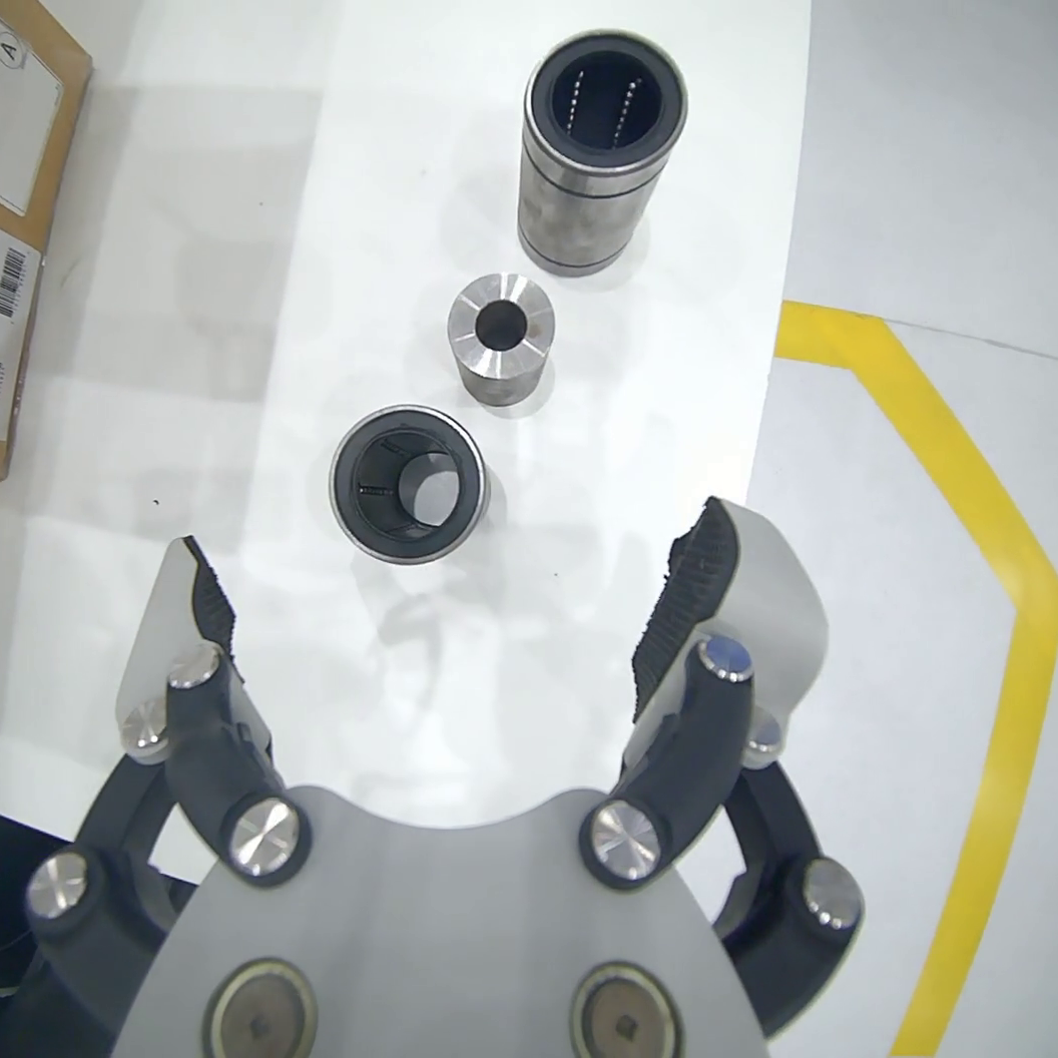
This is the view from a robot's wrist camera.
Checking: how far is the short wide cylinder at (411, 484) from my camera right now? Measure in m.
0.218 m
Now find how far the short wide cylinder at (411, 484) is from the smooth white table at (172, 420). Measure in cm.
12.4 cm
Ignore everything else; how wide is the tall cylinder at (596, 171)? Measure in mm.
47 mm
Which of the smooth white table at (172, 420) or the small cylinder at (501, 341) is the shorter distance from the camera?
the small cylinder
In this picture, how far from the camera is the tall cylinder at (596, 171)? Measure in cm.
14.4 cm
